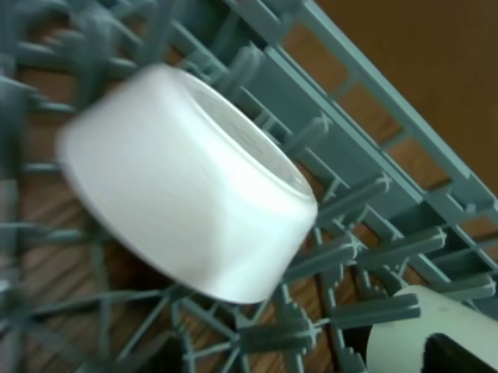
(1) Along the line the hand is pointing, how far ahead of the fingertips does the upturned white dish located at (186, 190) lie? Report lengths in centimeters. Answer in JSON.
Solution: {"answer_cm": 6.2}
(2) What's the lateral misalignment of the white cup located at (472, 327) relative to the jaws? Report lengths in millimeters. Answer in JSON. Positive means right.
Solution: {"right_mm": 97}
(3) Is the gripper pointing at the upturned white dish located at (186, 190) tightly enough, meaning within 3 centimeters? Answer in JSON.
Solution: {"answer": false}
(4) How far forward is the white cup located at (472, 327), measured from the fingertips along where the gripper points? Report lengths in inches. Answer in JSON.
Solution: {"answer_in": 4.0}
